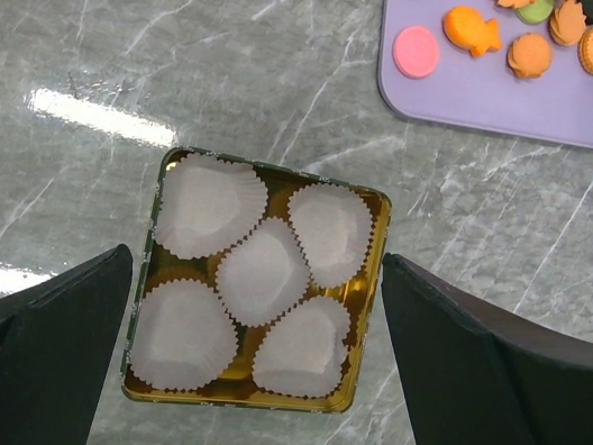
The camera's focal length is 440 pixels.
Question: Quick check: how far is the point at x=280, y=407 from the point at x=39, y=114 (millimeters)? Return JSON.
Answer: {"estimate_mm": 271}

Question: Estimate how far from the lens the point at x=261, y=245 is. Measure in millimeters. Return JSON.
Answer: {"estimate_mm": 330}

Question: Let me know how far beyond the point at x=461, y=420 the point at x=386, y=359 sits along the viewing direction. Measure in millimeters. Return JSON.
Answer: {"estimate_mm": 315}

